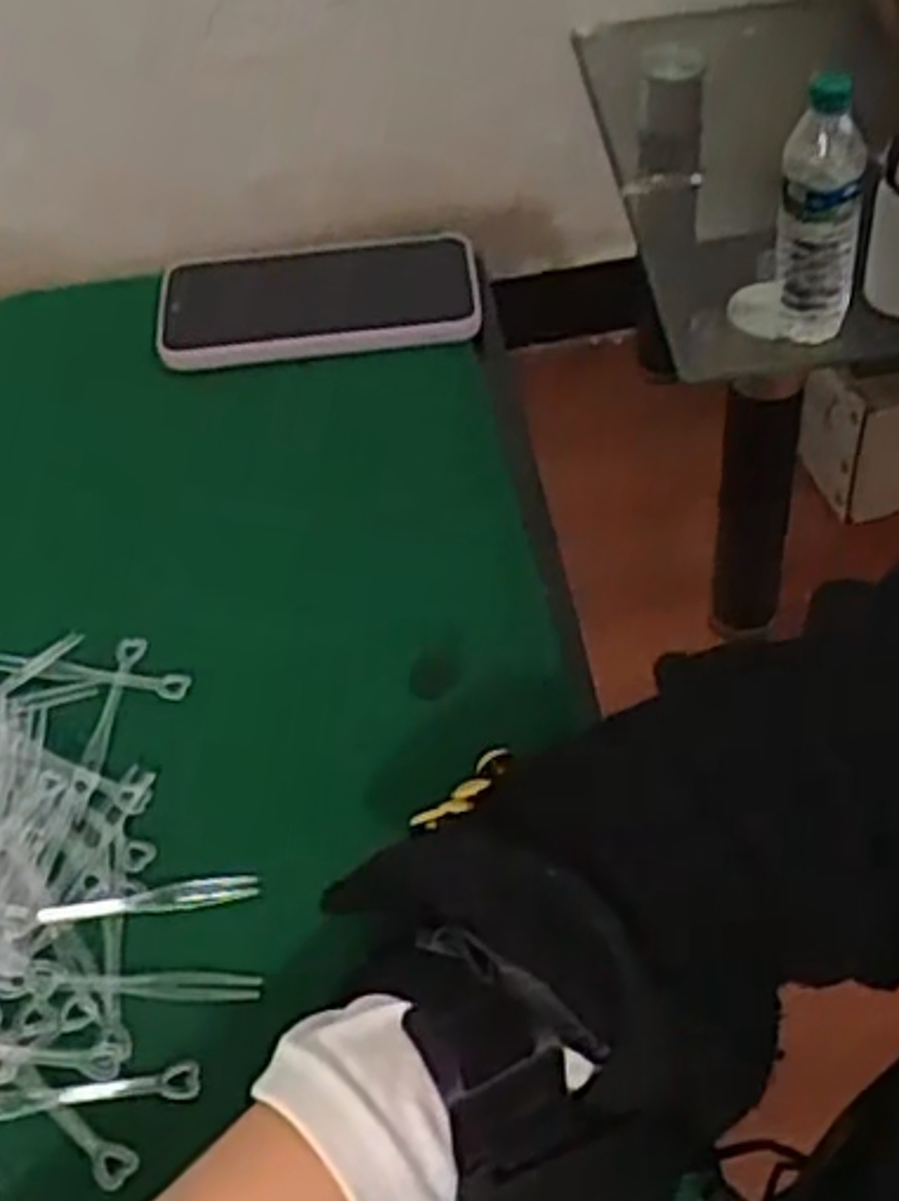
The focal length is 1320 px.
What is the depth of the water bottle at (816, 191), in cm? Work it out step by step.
Endpoints: (831, 70), (811, 345)
Real size ≈ 22.8 cm
Apparent size = √((831 - 811)² + (345 - 70)²) = 276 px
Depth = focal length · real size / apparent size = 1320 · 22.8 / 276 = 109.0 cm
